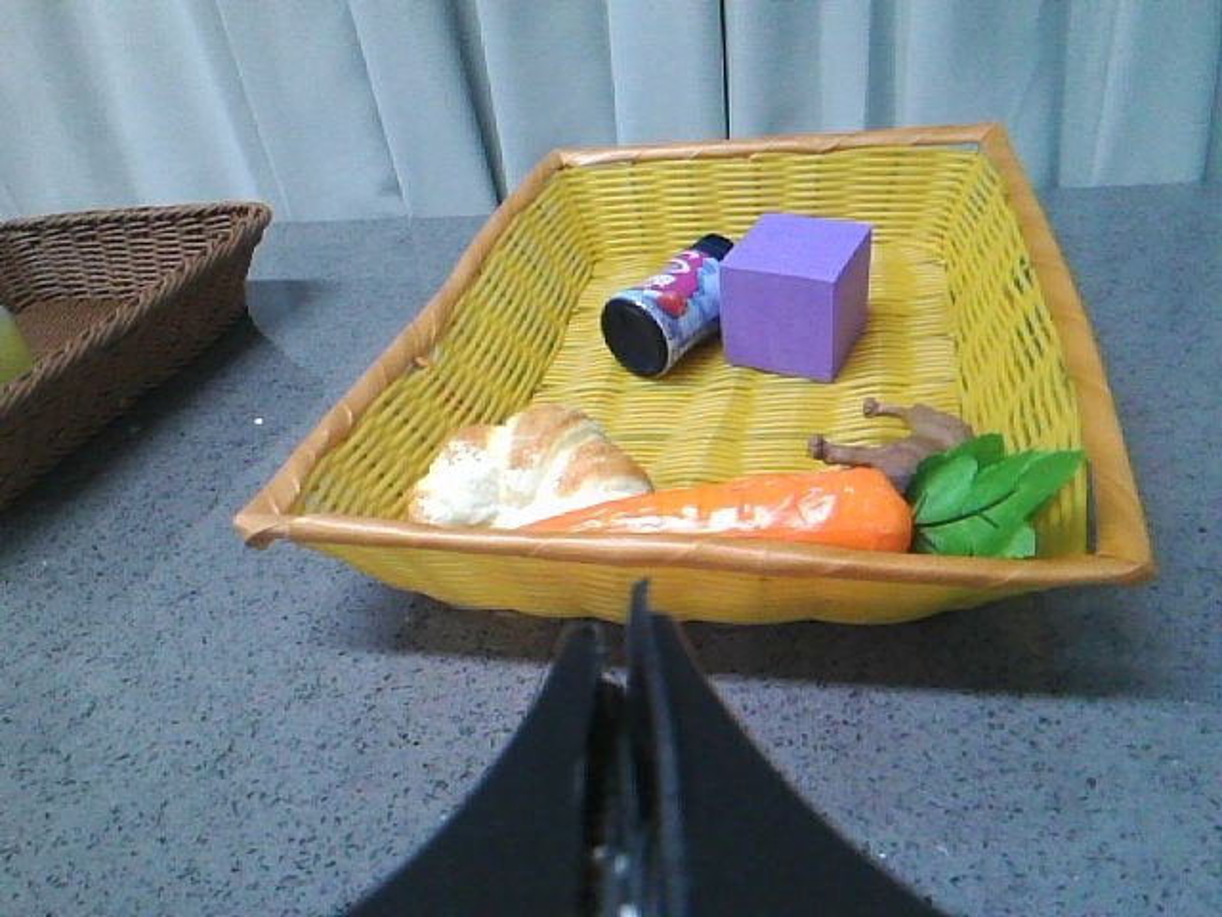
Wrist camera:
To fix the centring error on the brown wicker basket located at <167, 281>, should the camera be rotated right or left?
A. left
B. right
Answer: A.
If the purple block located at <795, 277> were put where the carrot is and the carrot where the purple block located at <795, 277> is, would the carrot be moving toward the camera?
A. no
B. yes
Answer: A.
